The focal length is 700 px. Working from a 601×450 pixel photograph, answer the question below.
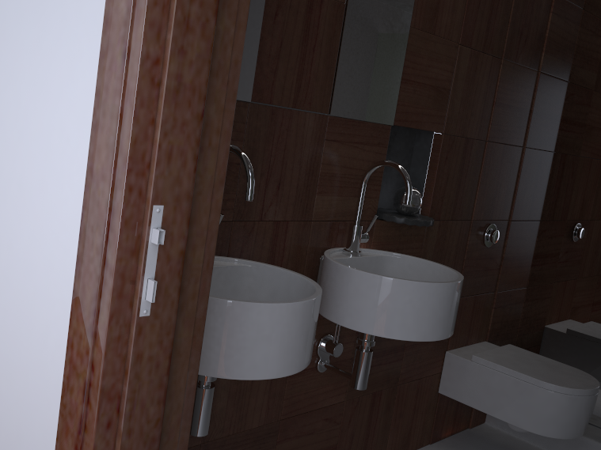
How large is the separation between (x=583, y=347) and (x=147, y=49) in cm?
282

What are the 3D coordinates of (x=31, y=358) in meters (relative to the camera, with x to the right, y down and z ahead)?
(-0.41, 0.20, 1.06)

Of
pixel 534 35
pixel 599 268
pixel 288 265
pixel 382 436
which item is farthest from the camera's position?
pixel 599 268

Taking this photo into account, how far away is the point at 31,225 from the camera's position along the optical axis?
106 cm

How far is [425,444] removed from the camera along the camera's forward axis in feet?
9.56

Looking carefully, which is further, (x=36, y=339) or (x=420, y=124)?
(x=420, y=124)

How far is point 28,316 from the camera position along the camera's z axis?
1.06 m

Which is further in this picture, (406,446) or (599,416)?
(599,416)

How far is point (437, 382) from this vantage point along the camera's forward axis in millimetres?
2875

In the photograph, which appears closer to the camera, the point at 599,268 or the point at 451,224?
the point at 451,224

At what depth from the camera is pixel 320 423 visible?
2.35 metres

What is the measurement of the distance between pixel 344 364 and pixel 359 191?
61 cm

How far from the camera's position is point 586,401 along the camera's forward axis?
2590 millimetres

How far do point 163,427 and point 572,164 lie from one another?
8.70 ft

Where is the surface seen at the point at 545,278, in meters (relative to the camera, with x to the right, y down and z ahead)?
(1.12, 0.25, 3.22)

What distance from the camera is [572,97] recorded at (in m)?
3.13

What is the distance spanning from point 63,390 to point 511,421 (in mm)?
2165

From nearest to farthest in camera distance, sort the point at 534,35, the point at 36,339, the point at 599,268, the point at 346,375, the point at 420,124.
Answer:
1. the point at 36,339
2. the point at 346,375
3. the point at 420,124
4. the point at 534,35
5. the point at 599,268

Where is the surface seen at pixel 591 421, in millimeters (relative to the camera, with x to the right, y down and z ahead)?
(1266, 855, 3094)

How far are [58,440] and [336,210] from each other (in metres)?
1.38

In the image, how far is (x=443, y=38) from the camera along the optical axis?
2400mm

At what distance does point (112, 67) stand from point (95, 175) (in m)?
0.13

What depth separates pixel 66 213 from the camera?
985mm
